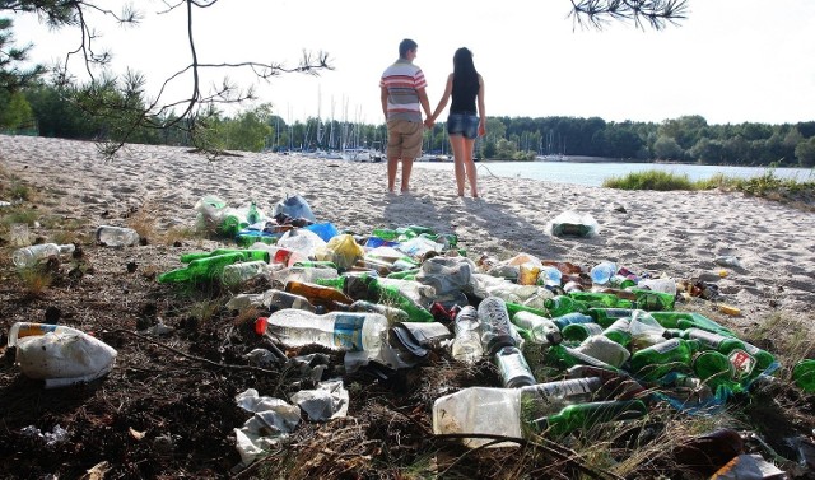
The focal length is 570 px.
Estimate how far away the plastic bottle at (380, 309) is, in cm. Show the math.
Opposite edges: (349, 305), (408, 318)
Real size: about 26.2 cm
Size in pixels = sqrt((408 - 349)^2 + (318 - 305)^2) = 60 px
Depth = focal length * real size / size in pixels = 570 * 26.2 / 60 = 248.9 cm
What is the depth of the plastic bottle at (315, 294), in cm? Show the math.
Opposite edges: (285, 284), (352, 303)
Real size: about 32.1 cm
Size in pixels = sqrt((352 - 285)^2 + (303 - 284)^2) = 70 px
Depth = focal length * real size / size in pixels = 570 * 32.1 / 70 = 261.4 cm
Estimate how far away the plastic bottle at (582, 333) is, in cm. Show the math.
Opposite edges: (561, 332), (603, 330)
Real size: about 17.9 cm
Size in pixels = sqrt((603 - 561)^2 + (332 - 330)^2) = 42 px
Depth = focal length * real size / size in pixels = 570 * 17.9 / 42 = 242.9 cm
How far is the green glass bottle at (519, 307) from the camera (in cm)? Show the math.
Opposite edges: (508, 313), (545, 312)
Real size: about 18.2 cm
Size in pixels = sqrt((545 - 508)^2 + (313 - 312)^2) = 37 px
Depth = focal length * real size / size in pixels = 570 * 18.2 / 37 = 280.4 cm
